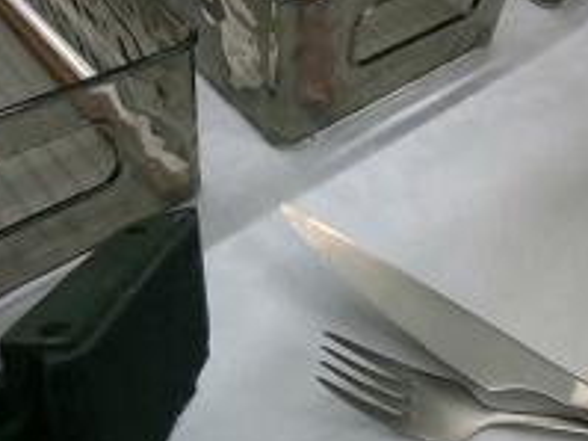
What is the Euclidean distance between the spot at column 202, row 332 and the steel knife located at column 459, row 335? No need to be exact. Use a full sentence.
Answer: The spot at column 202, row 332 and the steel knife located at column 459, row 335 are 15 centimeters apart.
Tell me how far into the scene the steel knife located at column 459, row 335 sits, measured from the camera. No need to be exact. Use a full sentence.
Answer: The steel knife located at column 459, row 335 sits 23 centimeters from the camera.
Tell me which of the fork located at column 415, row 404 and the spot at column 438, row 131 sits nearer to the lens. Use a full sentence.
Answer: In the depth comparison of the fork located at column 415, row 404 and the spot at column 438, row 131, the closer one is the fork located at column 415, row 404.
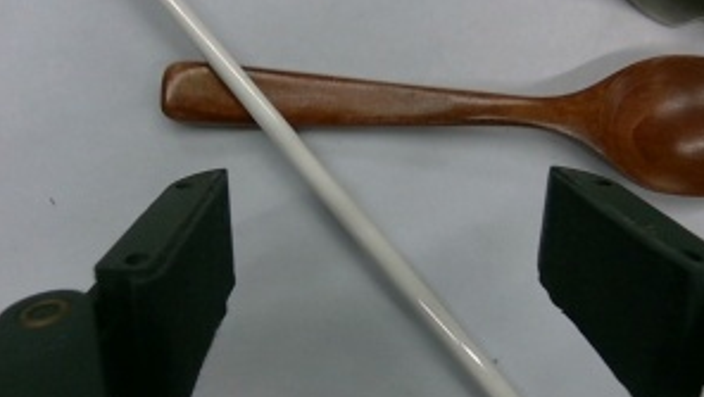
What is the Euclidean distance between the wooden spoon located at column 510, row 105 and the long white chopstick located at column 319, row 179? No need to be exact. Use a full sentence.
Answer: The wooden spoon located at column 510, row 105 and the long white chopstick located at column 319, row 179 are 6 centimeters apart.
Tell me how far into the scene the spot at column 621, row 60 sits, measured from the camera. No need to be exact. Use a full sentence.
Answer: The spot at column 621, row 60 sits 16 centimeters from the camera.
